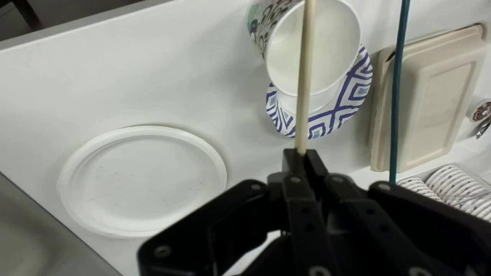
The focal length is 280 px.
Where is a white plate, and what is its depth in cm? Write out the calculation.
Pixel: (142, 184)
Endpoints: (72, 219), (201, 138)
Size in the image = √((201 − 72)² + (219 − 138)²) = 152 px
True size ≈ 22.0 cm
Depth = focal length × true size / size in the image = 280 × 22.0 / 152 = 40.5 cm
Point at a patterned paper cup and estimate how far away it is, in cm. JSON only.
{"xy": [333, 46], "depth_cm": 26.5}
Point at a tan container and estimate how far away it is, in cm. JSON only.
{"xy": [433, 103], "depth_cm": 38.7}
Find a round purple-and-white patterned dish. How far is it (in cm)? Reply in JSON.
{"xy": [360, 90], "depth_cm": 39.0}
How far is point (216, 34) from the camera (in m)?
0.319
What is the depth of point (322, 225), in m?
0.090
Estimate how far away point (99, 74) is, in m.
0.309
